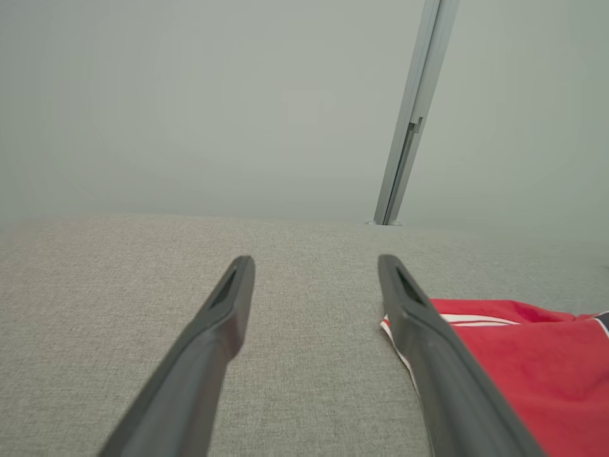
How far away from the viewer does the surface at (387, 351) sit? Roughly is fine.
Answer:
253 millimeters
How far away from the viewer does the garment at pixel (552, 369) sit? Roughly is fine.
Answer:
208 millimeters
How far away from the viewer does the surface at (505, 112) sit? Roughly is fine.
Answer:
673 millimeters
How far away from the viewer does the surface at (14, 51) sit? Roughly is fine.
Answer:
531 millimeters
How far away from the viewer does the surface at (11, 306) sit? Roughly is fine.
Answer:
274 millimeters
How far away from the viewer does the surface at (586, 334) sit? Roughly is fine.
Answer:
221 millimeters
